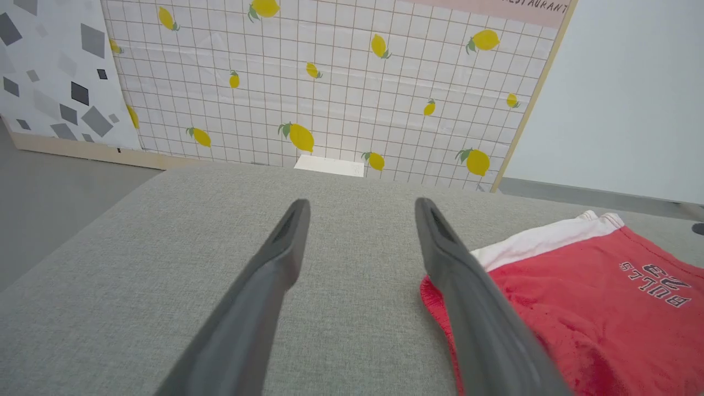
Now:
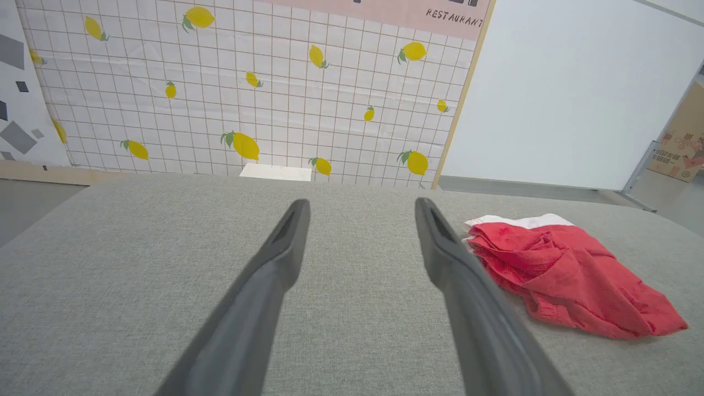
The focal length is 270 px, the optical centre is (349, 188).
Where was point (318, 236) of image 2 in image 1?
[394, 241]
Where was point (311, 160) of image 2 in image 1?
[364, 155]
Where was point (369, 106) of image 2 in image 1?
[430, 100]
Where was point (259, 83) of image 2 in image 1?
[319, 74]
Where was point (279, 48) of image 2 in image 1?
[341, 38]
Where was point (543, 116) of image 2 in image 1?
[626, 116]
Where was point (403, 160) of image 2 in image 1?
[462, 159]
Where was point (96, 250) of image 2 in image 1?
[174, 239]
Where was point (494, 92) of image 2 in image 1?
[571, 86]
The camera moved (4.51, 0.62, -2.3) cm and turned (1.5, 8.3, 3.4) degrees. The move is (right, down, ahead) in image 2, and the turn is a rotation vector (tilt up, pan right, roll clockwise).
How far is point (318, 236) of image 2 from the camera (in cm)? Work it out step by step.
Same point in image 1: (394, 241)
Lens distortion: small
Without the rotation = (394, 241) rotated by (-1.5, -8.3, -3.4) degrees = (358, 246)
Parallax in x = 358 - 318 = 40 px
Pixels from centre = 358 - 349 = 9 px
Depth = (focal length * move right - pixels from centre * move ahead) / parallax = (270 * 4.51 - 9 * (-2.3)) / 40 = (1217.7 - (-20.7)) / 40 = 1238.4 / 40 = 31.0 cm
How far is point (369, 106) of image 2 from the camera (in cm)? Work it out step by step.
Same point in image 1: (430, 100)
Lens distortion: small
Without the rotation = (430, 100) rotated by (-1.5, -8.3, -3.4) degrees = (384, 107)
Parallax in x = 384 - 369 = 15 px
Pixels from centre = 384 - 349 = 35 px
Depth = (focal length * move right - pixels from centre * move ahead) / parallax = (270 * 4.51 - 35 * (-2.3)) / 15 = (1217.7 - (-80.5)) / 15 = 1298.2 / 15 = 86.5 cm
